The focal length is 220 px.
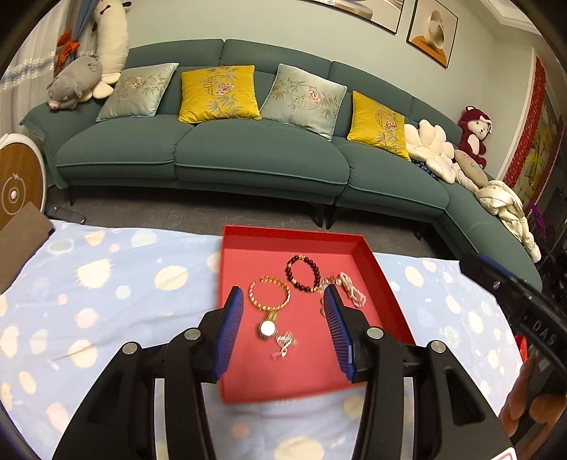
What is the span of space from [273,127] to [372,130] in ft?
1.911

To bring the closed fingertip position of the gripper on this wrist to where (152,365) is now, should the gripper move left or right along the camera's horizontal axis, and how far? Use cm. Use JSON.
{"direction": "left", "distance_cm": 4.9}

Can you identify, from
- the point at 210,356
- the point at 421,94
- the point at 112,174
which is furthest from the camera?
the point at 421,94

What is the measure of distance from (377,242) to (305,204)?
0.455 metres

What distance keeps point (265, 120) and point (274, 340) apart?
1080 millimetres

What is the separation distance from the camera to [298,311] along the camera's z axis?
29.2 cm

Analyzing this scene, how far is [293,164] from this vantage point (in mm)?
797

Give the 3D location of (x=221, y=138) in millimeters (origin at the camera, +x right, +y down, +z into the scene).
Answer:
(-248, -389, 774)

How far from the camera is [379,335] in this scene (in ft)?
0.242

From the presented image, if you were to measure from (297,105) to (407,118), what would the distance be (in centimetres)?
91.1

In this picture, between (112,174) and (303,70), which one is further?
(303,70)

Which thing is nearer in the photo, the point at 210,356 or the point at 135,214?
the point at 210,356

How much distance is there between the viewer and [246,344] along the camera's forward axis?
0.238 metres

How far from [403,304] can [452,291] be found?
181mm

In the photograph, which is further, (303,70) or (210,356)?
(303,70)

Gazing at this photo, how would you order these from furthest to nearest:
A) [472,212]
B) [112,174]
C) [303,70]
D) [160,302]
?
[303,70], [472,212], [112,174], [160,302]

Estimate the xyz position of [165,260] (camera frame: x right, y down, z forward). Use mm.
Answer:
(-180, 34, 297)

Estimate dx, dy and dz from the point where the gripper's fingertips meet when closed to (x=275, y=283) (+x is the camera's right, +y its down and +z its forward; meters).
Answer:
(-0.013, 0.032, 0.187)

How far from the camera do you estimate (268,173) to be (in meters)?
0.787

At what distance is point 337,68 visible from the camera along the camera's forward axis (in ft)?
3.594

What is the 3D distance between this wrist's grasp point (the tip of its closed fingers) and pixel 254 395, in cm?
15.5

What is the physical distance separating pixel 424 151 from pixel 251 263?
1.393 meters

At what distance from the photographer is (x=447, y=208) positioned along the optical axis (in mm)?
988

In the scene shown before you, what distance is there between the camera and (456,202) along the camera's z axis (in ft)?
3.145

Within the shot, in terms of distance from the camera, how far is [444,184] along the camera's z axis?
108.7 centimetres

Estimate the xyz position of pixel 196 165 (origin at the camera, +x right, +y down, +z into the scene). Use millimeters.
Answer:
(-322, -265, 731)

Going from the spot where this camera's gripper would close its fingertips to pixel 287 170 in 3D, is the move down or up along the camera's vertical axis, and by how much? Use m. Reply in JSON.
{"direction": "up", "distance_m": 0.287}
